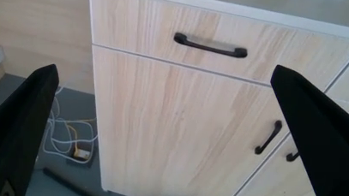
Q1. is the cabinet drawers near (x=129, y=23) closer than 0.9 m to the camera
Write 1 for yes and 0 for no.
A1. 1

Q2. I'm trying to tell which is farther from the camera, the surface at (x=316, y=77) or the surface at (x=71, y=12). Answer in a sentence.
A2. Of the surface at (x=316, y=77) and the surface at (x=71, y=12), the one farther from the camera is the surface at (x=71, y=12).

Q3. which one closer to camera, the surface at (x=70, y=5) or the surface at (x=249, y=113)? Answer in a sentence.
A3. From the camera's viewpoint, the closer of the surface at (x=70, y=5) and the surface at (x=249, y=113) is the surface at (x=249, y=113).

Q4. Depth reading at the surface at (x=71, y=65)? Answer in a sentence.
A4. The range from the camera to the surface at (x=71, y=65) is 1.297 m.

Q5. Let me know the depth of the surface at (x=130, y=185). Answer in a sentence.
A5. From the lens, the surface at (x=130, y=185) is about 1.041 m away.

Q6. how far the cabinet drawers near (x=129, y=23) from the surface at (x=249, y=113)
Answer in a sentence.
A6. The surface at (x=249, y=113) lies at a distance from the cabinet drawers near (x=129, y=23) of about 0.317 m.

Q7. Camera-to-surface at (x=79, y=21) range? Answer in a sentence.
A7. The depth of the surface at (x=79, y=21) is 1.095 m.

